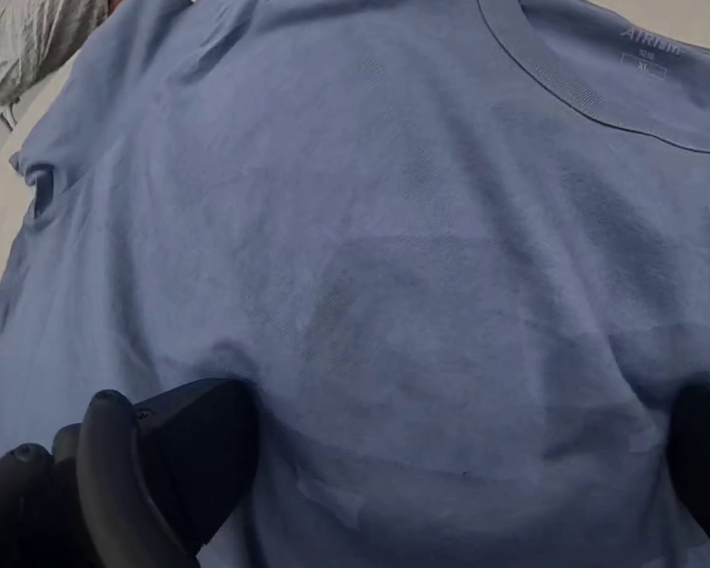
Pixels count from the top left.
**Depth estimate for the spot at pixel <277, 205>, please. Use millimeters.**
168 mm

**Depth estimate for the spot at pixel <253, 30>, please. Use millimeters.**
217 mm

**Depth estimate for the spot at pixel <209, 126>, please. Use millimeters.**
202 mm

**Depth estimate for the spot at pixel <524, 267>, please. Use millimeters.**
125 mm

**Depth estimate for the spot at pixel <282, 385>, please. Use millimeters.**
145 mm

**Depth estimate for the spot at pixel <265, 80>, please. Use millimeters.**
195 mm

